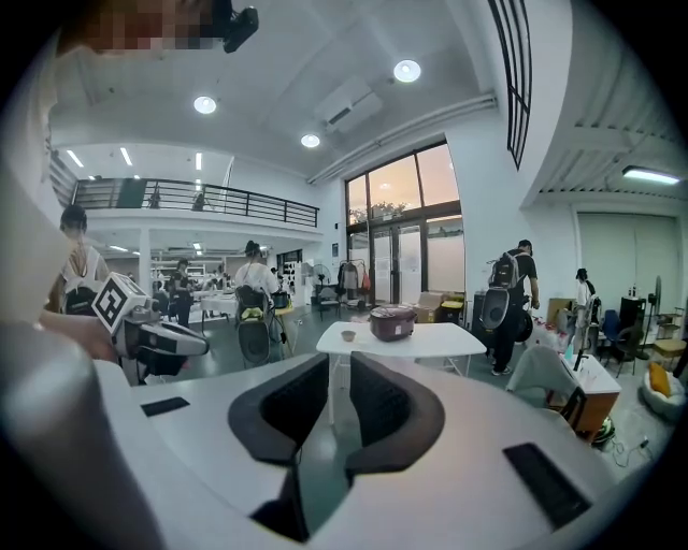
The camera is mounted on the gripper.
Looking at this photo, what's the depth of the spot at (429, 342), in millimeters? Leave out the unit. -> 1029
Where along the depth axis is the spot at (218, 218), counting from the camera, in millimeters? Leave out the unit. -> 3414
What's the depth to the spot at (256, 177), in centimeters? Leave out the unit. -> 412.7
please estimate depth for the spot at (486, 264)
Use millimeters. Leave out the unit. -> 2441
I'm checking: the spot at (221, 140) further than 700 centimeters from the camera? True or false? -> false
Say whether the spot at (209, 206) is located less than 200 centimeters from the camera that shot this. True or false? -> false
